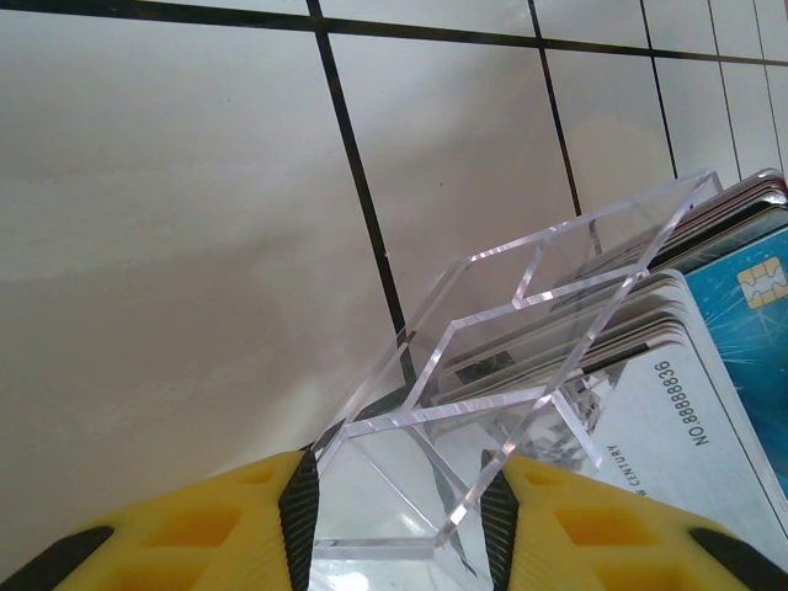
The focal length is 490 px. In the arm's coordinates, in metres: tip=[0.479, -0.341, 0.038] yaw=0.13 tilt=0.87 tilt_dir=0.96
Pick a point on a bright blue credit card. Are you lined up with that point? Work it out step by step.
Bright blue credit card: at (740, 289)
Where the gripper would land if lowered straight down: (333, 457)
Offset right in the image ≈ 0.056 m
Offset up in the image ≈ 0.037 m
Image right, in the arm's axes = (cos(yaw), sin(yaw)) = (cos(0.13), sin(0.13)) = (0.992, 0.130)
Image up, in the arm's axes = (-sin(yaw), cos(yaw)) = (-0.130, 0.992)
Move = offset right × image right + offset up × image up = 0.056 × (0.992, 0.130) + 0.037 × (-0.130, 0.992) = (0.051, 0.044) m
Target = tip + move = (0.479, -0.341) + (0.051, 0.044) = (0.530, -0.297) m
Distance to move = √(0.051² + 0.044²) = 0.067 m
Lined up (within 0.02 m)? 0.067 ≥ 0.02, so no
